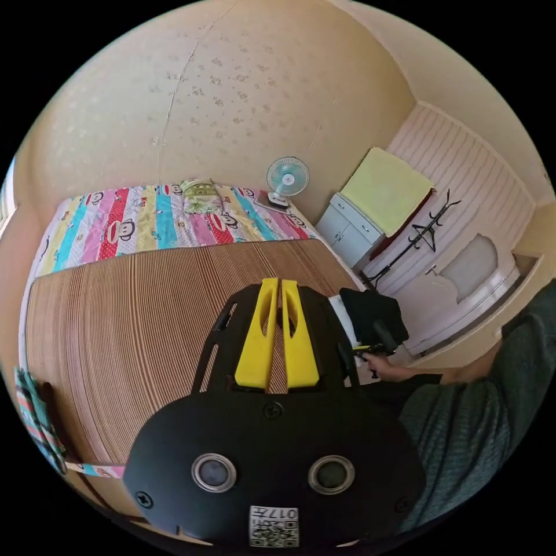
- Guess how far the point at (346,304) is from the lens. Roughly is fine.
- 85 centimeters.
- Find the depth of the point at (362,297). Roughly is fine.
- 87 centimeters.
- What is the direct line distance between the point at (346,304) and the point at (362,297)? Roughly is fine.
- 12 centimeters.
